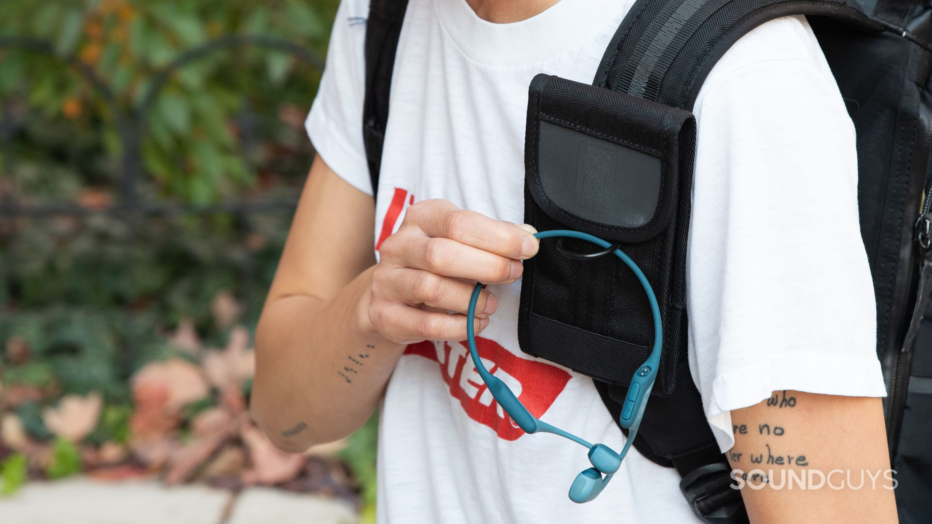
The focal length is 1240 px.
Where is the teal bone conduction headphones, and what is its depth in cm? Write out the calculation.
Position in the image: (632, 399)
Edges: (572, 231), (591, 500)
Size in pixels = sqrt((591 - 572)^2 + (500 - 231)^2) = 270 px
True size: about 14.2 cm
Depth = focal length * true size / size in pixels = 1240 * 14.2 / 270 = 65.2 cm
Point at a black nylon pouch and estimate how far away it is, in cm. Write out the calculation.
Position in the image: (608, 202)
Edges: (602, 88), (608, 381)
Size in pixels = sqrt((608 - 602)^2 + (381 - 88)^2) = 293 px
True size: about 15.6 cm
Depth = focal length * true size / size in pixels = 1240 * 15.6 / 293 = 66.0 cm
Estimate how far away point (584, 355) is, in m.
0.68
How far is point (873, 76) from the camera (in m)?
0.68
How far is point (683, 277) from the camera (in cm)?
64.3
